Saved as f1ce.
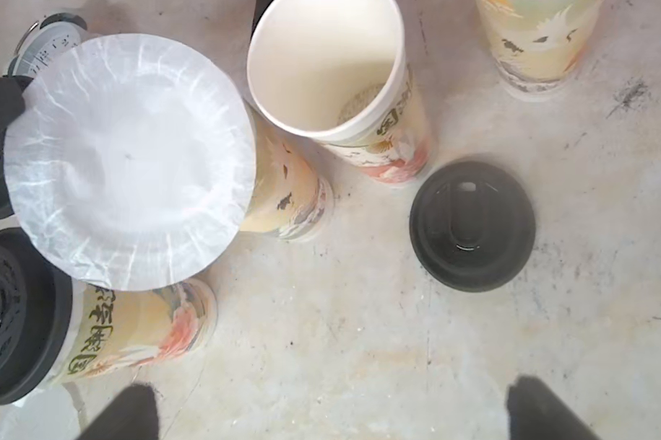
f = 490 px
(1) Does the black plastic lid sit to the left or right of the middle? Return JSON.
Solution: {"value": "right"}
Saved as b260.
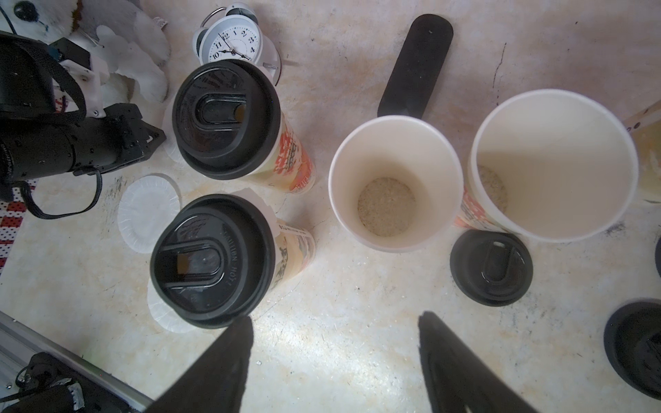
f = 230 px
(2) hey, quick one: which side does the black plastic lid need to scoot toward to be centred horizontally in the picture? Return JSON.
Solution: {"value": "right"}
